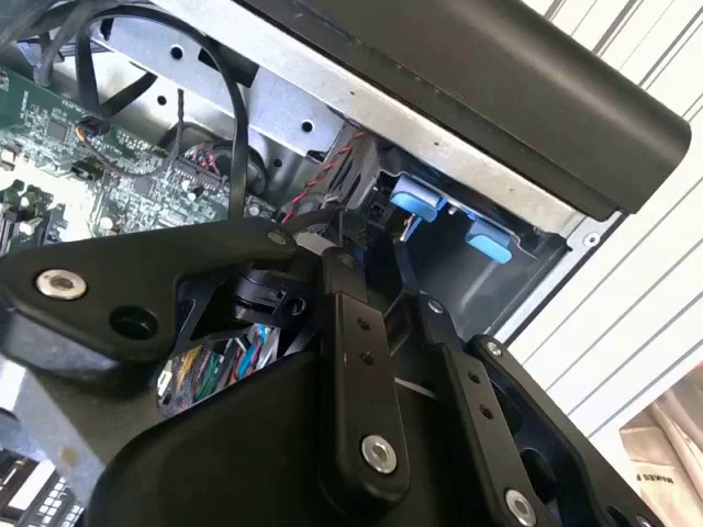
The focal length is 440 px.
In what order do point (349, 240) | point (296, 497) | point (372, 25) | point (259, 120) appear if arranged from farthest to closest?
point (259, 120) → point (349, 240) → point (372, 25) → point (296, 497)

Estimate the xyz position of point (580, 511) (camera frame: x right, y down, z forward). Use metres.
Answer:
(0.043, 0.046, 0.080)

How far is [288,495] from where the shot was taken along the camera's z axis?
0.060 m

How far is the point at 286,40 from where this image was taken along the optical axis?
11.4 cm

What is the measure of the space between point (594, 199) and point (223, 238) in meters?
0.111

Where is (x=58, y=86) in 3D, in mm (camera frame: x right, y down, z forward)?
(-180, -109, 264)

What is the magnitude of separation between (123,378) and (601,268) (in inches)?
14.08

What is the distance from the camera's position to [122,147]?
275 mm

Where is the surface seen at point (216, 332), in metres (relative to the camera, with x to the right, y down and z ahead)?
(-0.031, 0.016, 0.100)

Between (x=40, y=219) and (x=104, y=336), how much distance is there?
0.291 meters

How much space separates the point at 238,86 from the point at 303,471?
167 millimetres

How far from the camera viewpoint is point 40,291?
0.063 meters

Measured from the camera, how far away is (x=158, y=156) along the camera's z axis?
0.909 ft

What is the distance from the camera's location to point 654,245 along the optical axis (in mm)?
327

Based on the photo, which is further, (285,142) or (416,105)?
(285,142)

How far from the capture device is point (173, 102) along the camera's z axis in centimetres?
27.4

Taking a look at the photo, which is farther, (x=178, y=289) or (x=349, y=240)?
(x=349, y=240)

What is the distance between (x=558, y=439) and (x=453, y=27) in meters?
0.103

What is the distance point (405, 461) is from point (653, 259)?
0.351 metres

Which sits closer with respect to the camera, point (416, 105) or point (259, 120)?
point (416, 105)

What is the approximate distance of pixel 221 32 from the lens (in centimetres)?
11.3

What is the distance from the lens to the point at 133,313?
70mm

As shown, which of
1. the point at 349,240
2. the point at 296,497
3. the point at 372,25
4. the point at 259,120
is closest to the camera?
the point at 296,497
